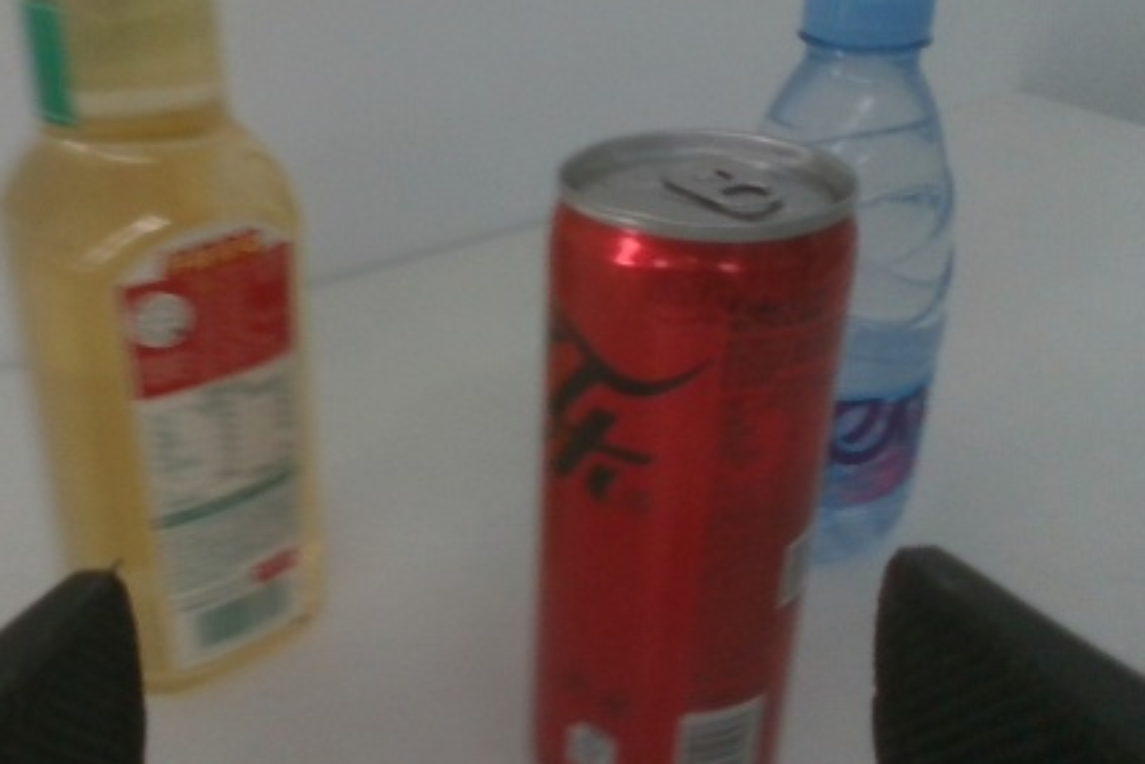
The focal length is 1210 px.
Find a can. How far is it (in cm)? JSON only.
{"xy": [692, 474], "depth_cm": 21.5}
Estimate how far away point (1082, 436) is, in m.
0.421
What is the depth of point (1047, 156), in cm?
65.8
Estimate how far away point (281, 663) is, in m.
0.331
